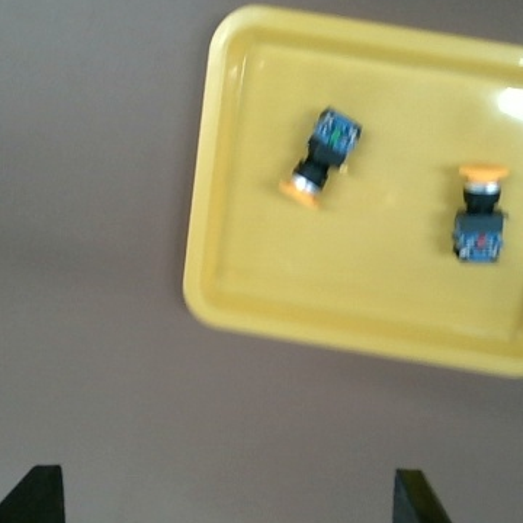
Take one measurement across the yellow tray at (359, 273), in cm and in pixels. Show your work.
True span: about 26.9 cm
Edge pixels: (377, 353), (430, 31)
Span in pixels = sqrt((430 - 377)^2 + (353 - 31)^2) = 326 px
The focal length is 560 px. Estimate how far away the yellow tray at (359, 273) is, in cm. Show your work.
Distance = focal length * true span / span in pixels = 560 * 26.9 / 326 = 46.2 cm
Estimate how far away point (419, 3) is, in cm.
44.5
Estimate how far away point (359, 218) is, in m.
0.50
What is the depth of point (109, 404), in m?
0.56
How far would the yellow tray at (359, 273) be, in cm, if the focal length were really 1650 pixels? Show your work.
Distance = focal length * true span / span in pixels = 1650 * 26.9 / 326 = 136.2 cm
